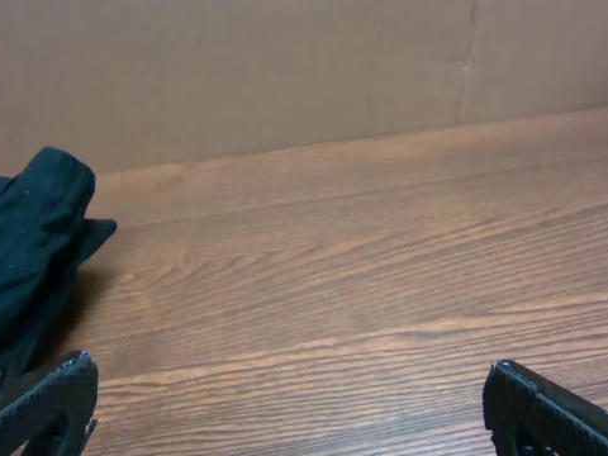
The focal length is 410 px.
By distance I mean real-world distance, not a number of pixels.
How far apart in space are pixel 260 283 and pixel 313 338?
81mm

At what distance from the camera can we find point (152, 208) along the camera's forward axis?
0.495m

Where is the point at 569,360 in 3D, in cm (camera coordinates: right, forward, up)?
(18.2, 28.4, -9.1)

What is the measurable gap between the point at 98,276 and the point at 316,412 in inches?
9.91

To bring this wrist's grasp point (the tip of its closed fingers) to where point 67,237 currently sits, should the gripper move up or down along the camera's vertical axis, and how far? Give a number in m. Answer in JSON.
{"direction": "up", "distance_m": 0.027}

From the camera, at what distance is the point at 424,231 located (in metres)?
0.422

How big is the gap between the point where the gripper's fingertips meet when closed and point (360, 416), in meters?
0.189

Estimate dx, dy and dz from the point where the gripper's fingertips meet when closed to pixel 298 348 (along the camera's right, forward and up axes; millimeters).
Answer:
(-1, 211, -56)

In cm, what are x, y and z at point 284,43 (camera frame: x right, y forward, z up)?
(-2.6, 54.3, 24.4)

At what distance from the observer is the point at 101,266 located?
15.84 inches

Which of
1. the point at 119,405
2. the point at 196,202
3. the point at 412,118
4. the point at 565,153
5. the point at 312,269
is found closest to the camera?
the point at 119,405

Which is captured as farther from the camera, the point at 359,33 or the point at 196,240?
the point at 359,33

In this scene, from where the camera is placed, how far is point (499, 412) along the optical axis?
0.090 metres

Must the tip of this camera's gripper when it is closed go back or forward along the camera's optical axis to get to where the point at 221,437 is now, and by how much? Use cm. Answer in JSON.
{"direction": "forward", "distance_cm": 15.6}

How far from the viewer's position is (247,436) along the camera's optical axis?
0.251 m

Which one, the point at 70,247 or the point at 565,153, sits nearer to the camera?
the point at 70,247

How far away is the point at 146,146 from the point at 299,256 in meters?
0.319

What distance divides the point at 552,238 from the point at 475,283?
10.9 centimetres

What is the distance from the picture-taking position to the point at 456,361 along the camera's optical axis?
28.9 cm

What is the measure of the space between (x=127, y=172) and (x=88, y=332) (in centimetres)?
31.2

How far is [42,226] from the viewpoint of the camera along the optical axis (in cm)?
26.9

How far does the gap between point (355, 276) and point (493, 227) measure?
0.530ft

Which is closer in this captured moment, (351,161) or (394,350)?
(394,350)

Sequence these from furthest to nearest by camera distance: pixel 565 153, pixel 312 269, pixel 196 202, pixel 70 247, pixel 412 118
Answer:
pixel 412 118 > pixel 565 153 > pixel 196 202 > pixel 312 269 > pixel 70 247

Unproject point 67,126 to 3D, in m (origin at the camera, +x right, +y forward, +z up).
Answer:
(-0.318, 0.543, 0.137)

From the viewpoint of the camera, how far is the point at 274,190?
1.684ft

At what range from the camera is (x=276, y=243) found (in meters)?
0.419
